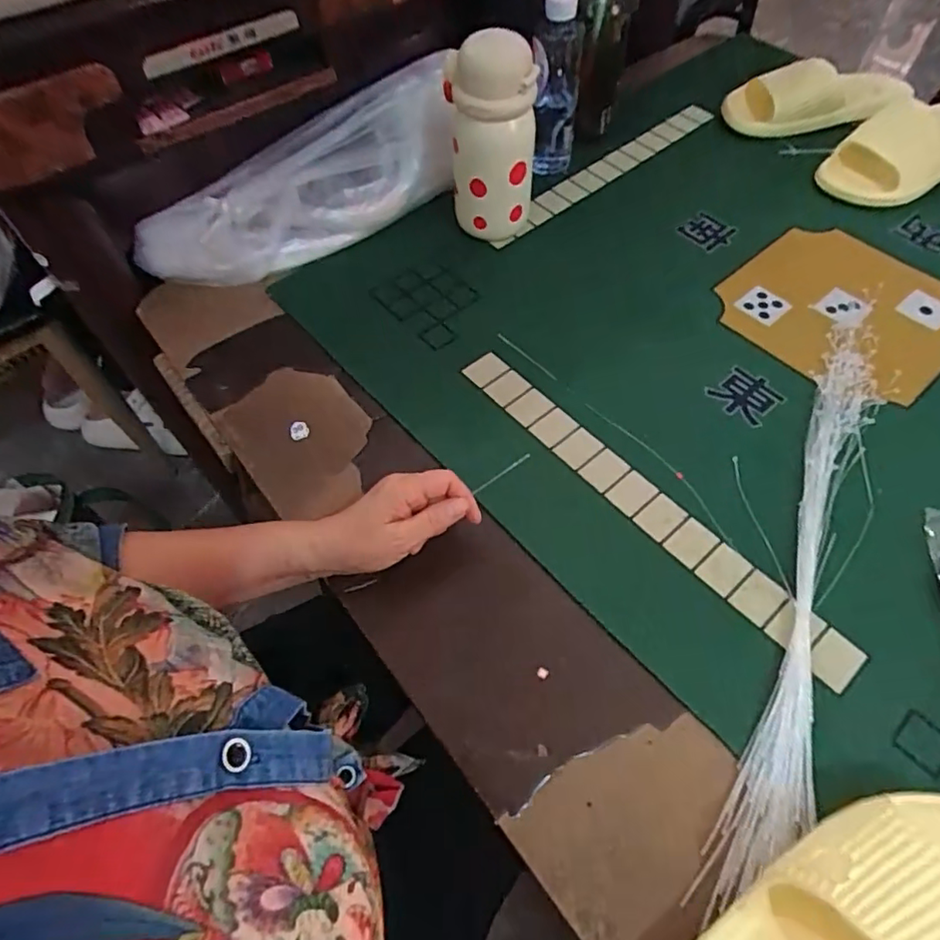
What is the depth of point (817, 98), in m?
0.720
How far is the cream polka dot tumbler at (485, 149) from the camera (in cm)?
60.6
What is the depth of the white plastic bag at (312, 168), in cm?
62.6
